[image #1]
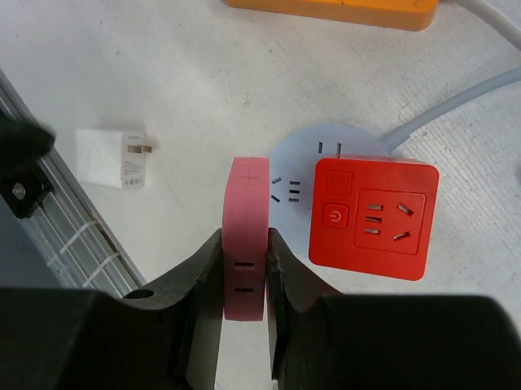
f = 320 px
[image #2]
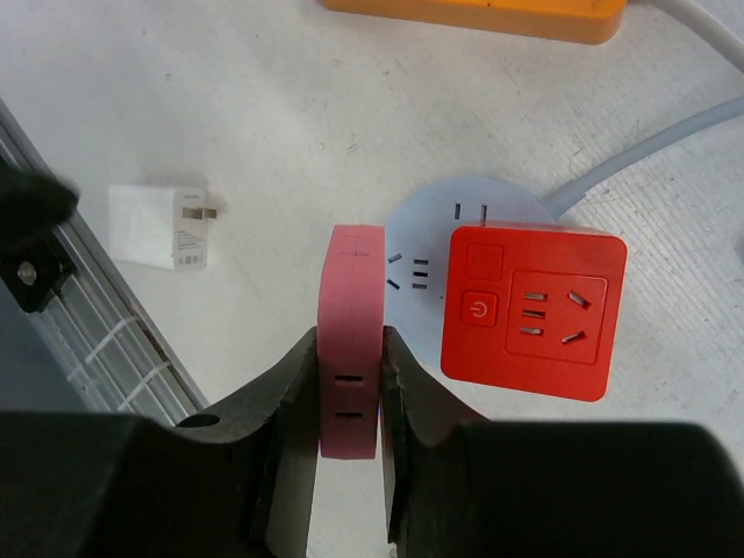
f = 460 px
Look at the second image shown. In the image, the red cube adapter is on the right.
